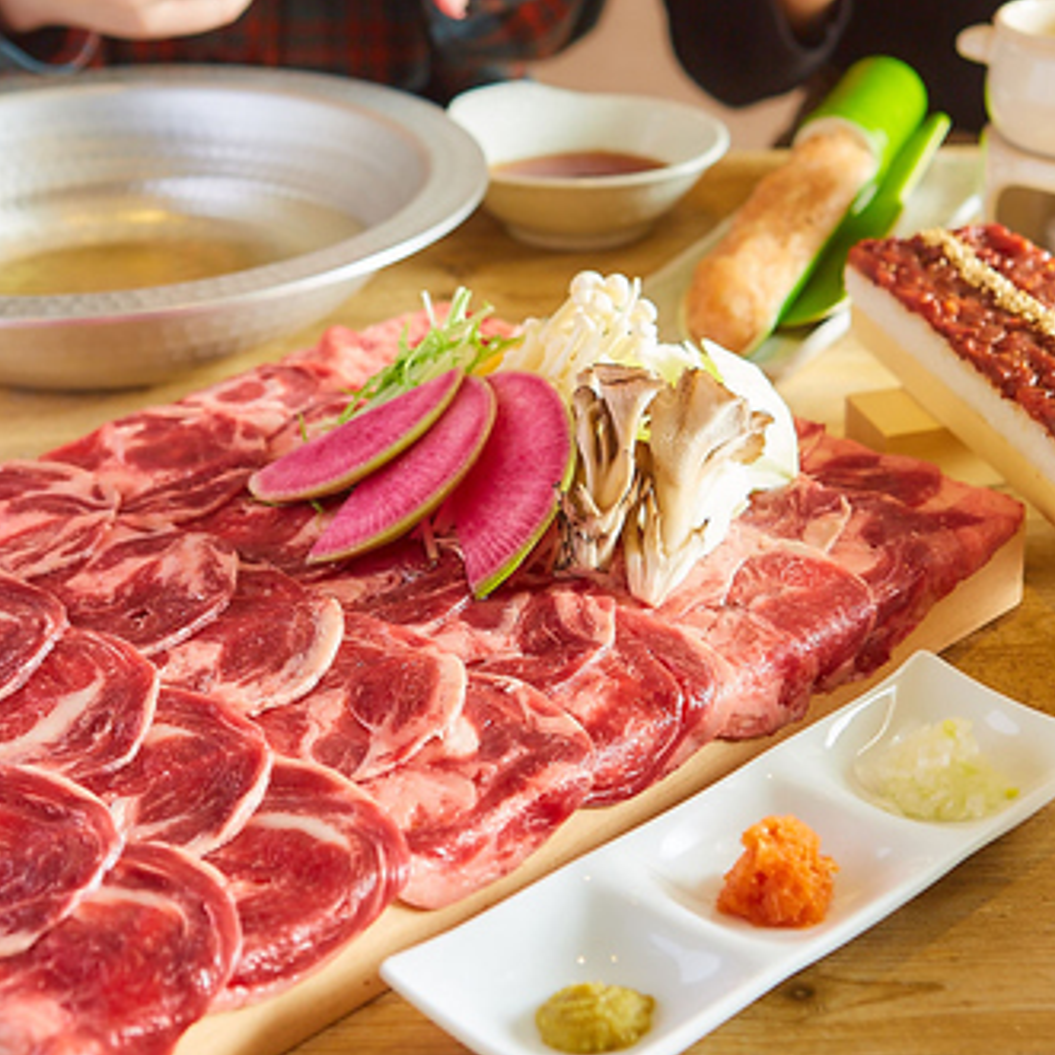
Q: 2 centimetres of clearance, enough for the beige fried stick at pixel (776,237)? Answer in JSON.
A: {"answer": false}
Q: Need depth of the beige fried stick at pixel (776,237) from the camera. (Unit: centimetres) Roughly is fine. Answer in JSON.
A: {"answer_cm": 96}
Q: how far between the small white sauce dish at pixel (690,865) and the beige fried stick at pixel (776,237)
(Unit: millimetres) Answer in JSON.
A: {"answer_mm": 325}
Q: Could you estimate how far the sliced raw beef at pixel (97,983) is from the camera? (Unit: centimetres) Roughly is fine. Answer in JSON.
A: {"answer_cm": 64}
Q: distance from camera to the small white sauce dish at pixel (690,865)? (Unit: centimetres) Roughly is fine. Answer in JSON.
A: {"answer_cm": 70}
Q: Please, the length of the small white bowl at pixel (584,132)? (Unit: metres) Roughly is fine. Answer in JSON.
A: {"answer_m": 0.11}
